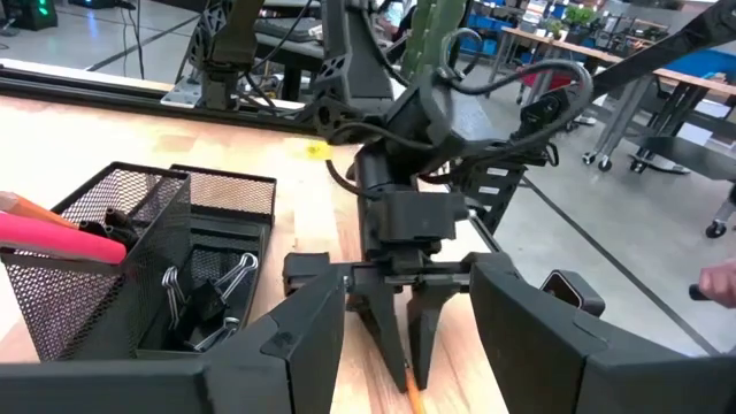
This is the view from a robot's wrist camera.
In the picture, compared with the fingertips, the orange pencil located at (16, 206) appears higher.
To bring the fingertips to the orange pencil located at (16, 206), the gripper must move 13.6 centimetres left, 1.2 centimetres up and 2.7 centimetres forward.
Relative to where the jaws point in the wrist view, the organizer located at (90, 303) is 5.0 centimetres down.
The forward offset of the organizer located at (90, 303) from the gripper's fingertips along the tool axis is 5.9 centimetres.
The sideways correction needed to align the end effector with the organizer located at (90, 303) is 15.0 centimetres left.
